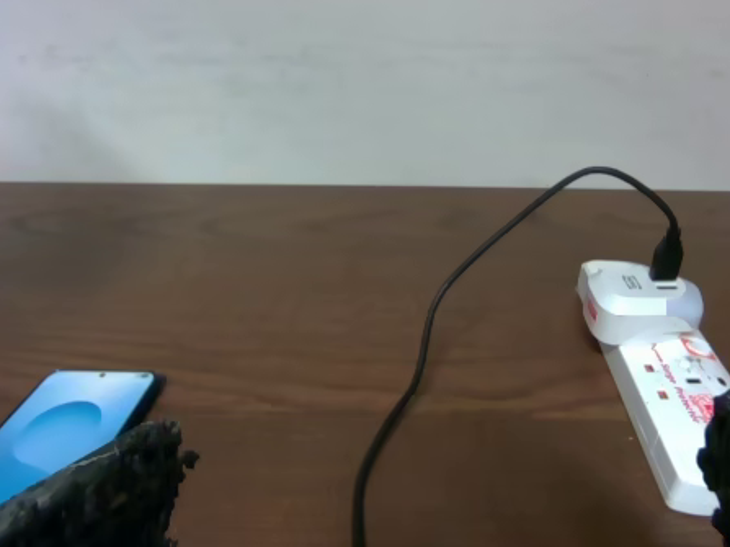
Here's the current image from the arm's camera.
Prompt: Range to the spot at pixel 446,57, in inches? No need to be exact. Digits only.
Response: 21

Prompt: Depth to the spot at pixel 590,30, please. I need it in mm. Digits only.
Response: 502

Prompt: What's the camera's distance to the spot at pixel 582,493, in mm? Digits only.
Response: 265

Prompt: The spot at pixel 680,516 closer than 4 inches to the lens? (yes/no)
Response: no

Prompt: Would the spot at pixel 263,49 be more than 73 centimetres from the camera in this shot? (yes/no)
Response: no

